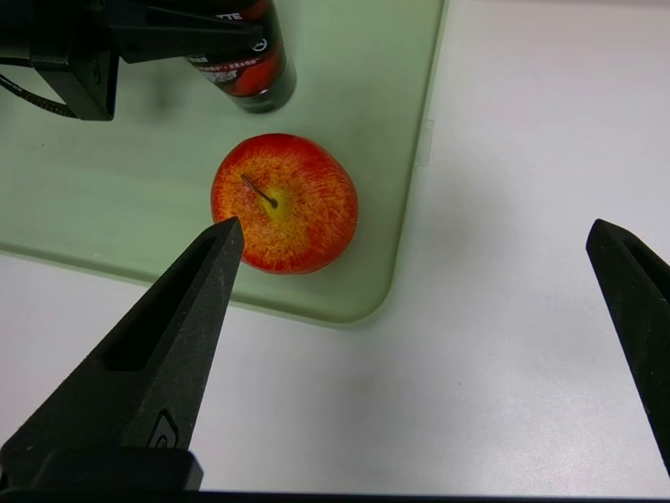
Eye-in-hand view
- nearer to lens (the apple at x=283, y=203 / the spot at pixel x=386, y=135): The apple at x=283, y=203.
- real distance the spot at pixel x=642, y=112 to the apple at x=283, y=203: 22 centimeters.
- depth at the spot at pixel x=548, y=410: 25 centimeters.
